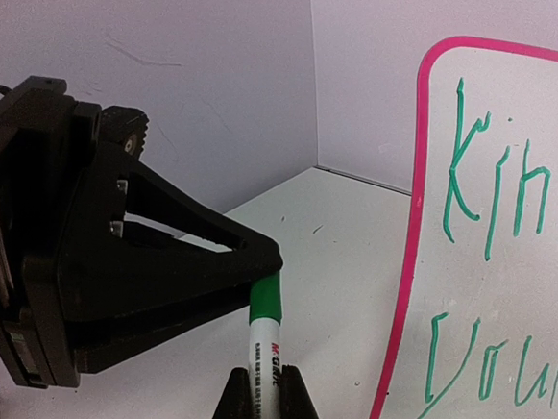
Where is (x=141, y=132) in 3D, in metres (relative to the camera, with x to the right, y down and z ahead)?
(-0.081, -0.046, 0.180)

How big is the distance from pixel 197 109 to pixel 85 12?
22.3 cm

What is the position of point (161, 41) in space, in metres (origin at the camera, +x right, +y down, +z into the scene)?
(-0.161, -0.234, 0.401)

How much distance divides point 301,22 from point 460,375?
640mm

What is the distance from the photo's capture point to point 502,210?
0.430 feet

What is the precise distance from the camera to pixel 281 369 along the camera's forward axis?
0.287ft

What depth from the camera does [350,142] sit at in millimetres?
679

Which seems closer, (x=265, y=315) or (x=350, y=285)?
(x=265, y=315)

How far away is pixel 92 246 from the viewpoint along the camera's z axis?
0.252ft

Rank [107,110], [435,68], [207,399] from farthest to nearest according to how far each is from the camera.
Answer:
[207,399]
[107,110]
[435,68]

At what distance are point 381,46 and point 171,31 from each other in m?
0.369

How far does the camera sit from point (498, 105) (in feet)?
0.415

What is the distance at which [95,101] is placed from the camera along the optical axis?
14.16 inches

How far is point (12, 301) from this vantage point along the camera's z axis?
71mm

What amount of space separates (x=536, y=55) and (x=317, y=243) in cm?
38.1

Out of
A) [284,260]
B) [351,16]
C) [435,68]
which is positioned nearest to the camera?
[435,68]

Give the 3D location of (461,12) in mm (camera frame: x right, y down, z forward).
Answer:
(297, -317, 415)

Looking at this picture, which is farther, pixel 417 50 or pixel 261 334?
pixel 417 50

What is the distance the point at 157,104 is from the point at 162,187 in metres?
0.365

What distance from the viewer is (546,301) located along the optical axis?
0.125m

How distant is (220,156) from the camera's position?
1.779 ft

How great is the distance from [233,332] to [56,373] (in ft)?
0.857

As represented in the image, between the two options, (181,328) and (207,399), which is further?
(207,399)
